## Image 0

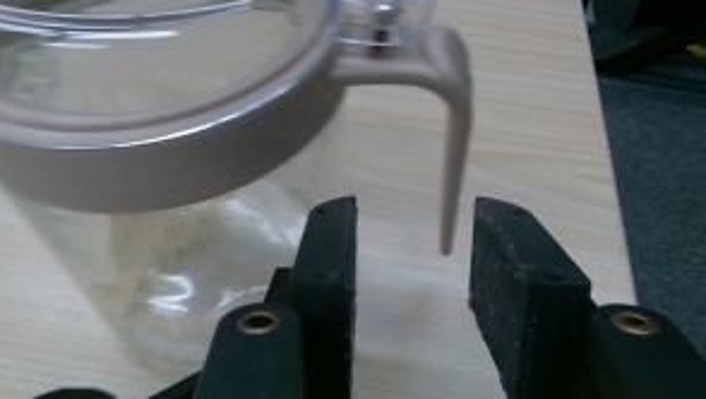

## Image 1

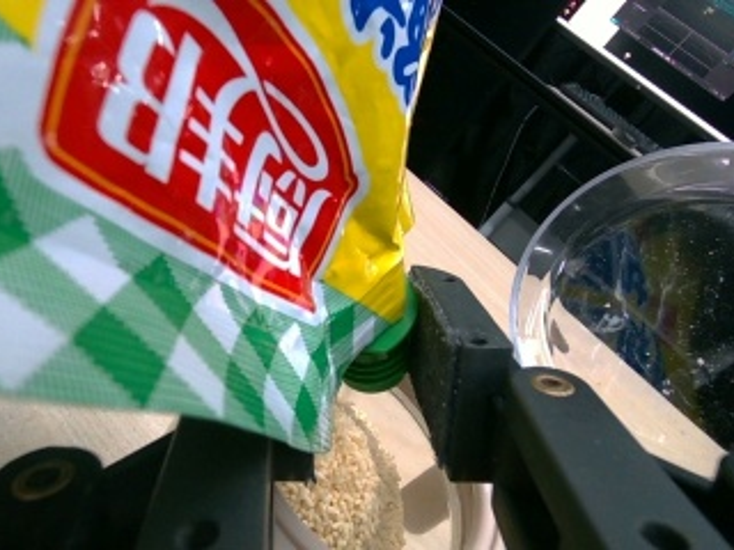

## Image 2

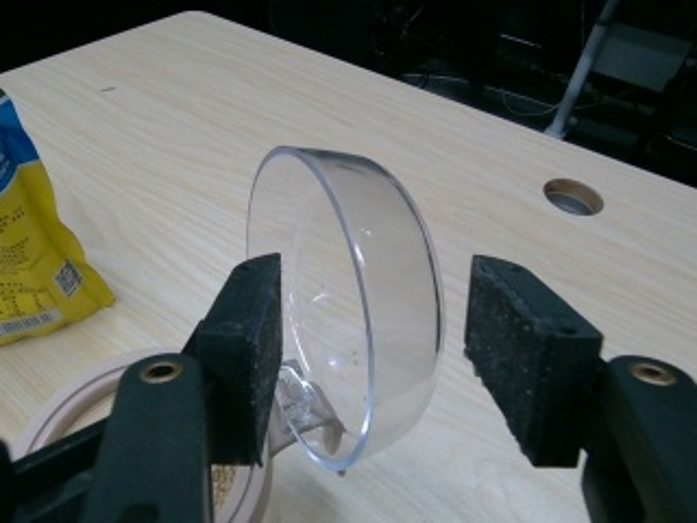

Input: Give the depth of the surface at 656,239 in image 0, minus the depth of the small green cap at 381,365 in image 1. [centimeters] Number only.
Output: 90.6
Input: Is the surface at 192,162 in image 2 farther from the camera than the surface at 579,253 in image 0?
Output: Yes.
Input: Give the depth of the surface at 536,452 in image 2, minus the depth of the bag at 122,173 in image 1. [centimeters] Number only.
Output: 3.5
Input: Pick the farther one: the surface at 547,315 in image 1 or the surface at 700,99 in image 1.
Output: surface at 700,99 in image 1
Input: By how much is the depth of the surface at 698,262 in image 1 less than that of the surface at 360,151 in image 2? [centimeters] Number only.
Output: 31.7
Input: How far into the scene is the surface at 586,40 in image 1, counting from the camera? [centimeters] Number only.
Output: 159.2
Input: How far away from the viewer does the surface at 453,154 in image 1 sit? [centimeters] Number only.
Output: 205.9
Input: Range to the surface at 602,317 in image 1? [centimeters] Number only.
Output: 14.0
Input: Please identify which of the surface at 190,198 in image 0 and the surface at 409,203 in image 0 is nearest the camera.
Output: surface at 190,198 in image 0
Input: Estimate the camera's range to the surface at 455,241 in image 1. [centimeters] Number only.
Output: 49.4
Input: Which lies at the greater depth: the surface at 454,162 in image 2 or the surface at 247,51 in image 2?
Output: surface at 247,51 in image 2
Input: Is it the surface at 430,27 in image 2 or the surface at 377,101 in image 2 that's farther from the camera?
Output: surface at 430,27 in image 2
